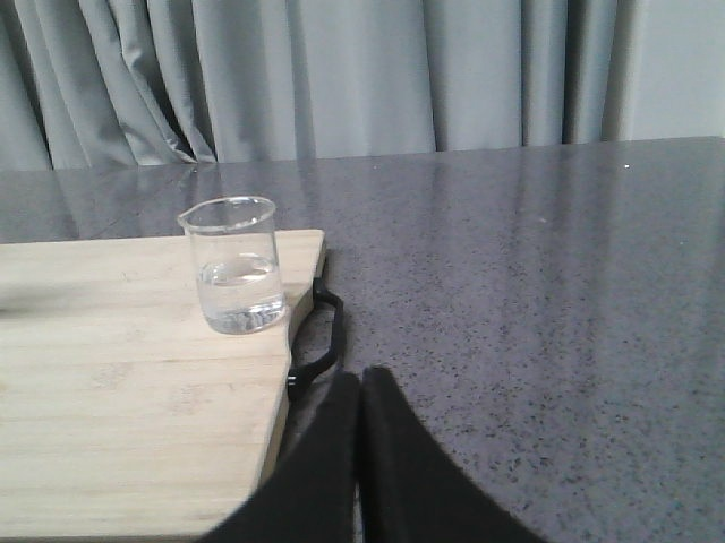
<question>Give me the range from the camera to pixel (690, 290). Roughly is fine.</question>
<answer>34 cm.</answer>
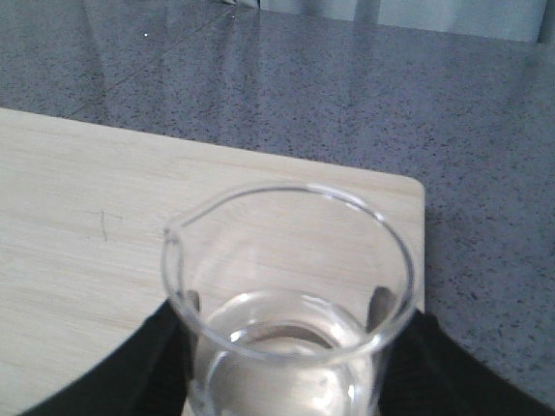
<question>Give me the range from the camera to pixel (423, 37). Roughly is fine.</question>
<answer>47 cm.</answer>
